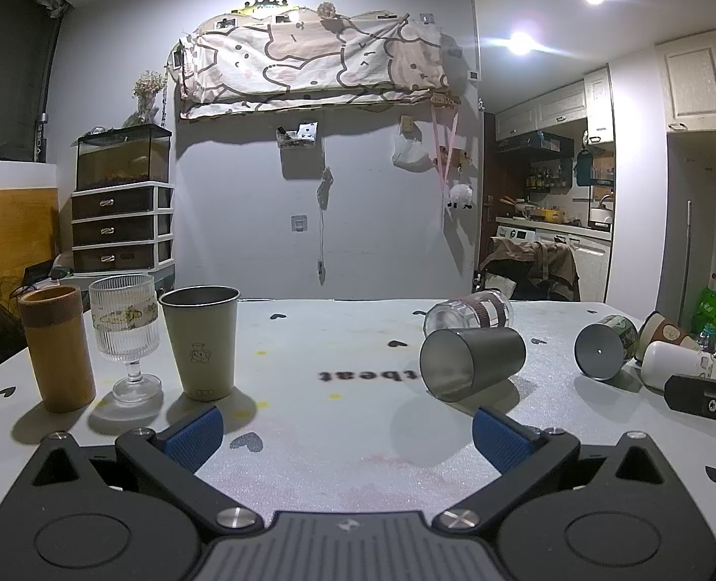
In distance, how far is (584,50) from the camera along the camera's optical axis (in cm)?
156.4

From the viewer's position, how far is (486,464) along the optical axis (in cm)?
26.7

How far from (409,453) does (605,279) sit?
2141mm

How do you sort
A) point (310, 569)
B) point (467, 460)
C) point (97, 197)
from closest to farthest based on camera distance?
point (310, 569) → point (467, 460) → point (97, 197)

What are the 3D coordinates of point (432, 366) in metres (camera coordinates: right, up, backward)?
(0.078, -0.079, -0.385)

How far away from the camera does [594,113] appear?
185.5cm

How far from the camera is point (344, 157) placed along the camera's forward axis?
1.275m

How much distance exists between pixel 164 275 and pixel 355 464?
1136 mm

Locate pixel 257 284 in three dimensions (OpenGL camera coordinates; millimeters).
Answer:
(-365, 24, -1344)

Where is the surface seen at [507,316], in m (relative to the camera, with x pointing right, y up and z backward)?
(0.216, -0.034, -0.519)

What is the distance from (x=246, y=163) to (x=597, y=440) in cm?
128.2

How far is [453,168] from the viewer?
1.309 meters

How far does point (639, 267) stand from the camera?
1.587 m

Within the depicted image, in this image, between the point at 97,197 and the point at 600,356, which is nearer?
the point at 600,356

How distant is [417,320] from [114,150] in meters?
1.115

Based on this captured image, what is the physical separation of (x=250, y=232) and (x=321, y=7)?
0.879 meters

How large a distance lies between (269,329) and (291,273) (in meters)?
0.786

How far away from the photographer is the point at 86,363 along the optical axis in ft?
1.047

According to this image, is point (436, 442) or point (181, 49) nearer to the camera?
point (436, 442)

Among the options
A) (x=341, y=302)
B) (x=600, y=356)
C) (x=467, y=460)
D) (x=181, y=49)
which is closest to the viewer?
(x=467, y=460)

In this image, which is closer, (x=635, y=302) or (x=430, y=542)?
(x=430, y=542)

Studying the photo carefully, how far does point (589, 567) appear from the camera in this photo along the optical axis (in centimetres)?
4.0

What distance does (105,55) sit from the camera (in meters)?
1.058
